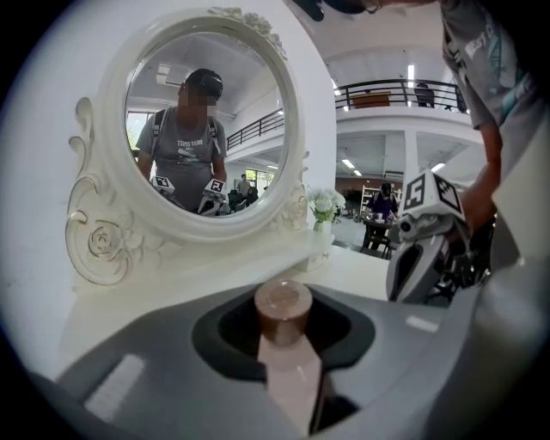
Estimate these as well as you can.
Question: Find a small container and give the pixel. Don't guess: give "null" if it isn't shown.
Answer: (283, 302)

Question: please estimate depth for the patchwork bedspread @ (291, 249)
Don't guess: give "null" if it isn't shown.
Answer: null

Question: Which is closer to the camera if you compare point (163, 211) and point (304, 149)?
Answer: Point (163, 211)

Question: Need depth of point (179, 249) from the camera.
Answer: Around 21.8 centimetres

